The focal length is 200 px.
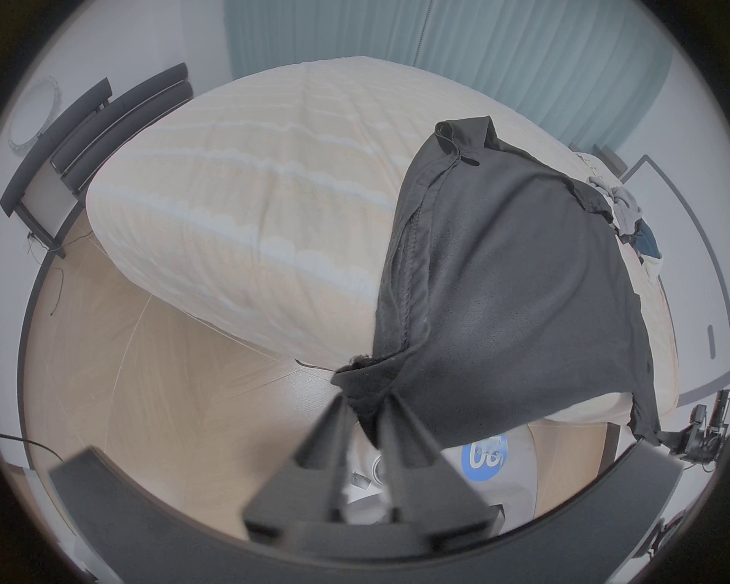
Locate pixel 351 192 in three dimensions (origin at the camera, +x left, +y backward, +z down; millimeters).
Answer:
(11, -151, -81)

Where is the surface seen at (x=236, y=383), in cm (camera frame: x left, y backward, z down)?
(33.6, -43.3, 24.1)

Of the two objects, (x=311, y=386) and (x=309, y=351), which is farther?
(x=311, y=386)

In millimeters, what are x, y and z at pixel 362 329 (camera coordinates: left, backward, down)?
(1, -127, 25)

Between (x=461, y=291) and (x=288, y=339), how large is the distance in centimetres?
15.0

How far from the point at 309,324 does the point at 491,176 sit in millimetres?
252

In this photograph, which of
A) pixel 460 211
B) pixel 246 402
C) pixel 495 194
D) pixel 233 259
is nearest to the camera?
pixel 233 259

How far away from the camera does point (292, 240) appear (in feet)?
0.42

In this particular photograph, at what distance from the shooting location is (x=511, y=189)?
18.7 cm

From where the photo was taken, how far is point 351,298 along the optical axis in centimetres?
12.3

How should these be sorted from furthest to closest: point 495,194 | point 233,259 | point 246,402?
point 246,402 > point 495,194 > point 233,259

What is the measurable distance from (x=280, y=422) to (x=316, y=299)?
468 millimetres

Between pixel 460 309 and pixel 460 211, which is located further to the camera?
pixel 460 211

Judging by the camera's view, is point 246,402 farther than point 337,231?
Yes

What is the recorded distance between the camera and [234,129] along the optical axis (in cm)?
17.8

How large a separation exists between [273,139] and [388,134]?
0.450ft

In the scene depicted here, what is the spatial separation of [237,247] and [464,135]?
28.4 cm

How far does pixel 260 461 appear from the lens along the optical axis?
1.169 feet

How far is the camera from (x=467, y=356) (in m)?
0.13

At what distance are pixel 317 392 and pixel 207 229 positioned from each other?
0.47 metres

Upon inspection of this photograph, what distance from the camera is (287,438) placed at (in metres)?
0.40

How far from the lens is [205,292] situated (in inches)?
5.89

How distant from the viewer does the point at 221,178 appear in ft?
0.46
